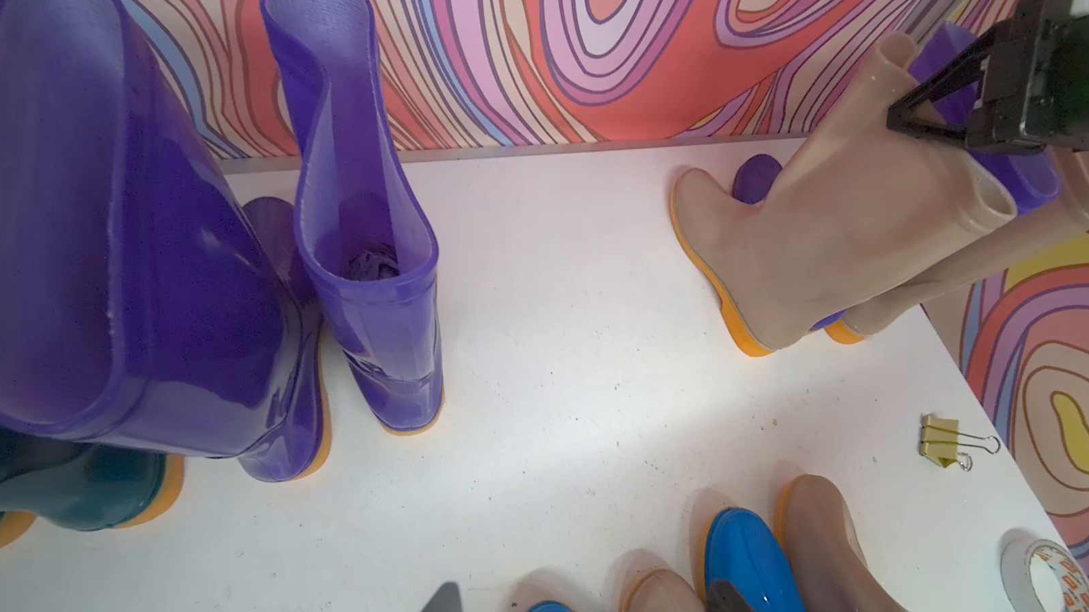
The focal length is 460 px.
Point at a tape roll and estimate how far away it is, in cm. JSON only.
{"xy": [1026, 551], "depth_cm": 49.3}
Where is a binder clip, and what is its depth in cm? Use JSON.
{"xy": [941, 444], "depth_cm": 54.1}
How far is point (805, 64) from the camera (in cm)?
64.5
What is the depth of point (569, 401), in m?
0.454
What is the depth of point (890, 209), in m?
0.344
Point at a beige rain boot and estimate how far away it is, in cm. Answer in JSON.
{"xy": [877, 200], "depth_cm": 35.2}
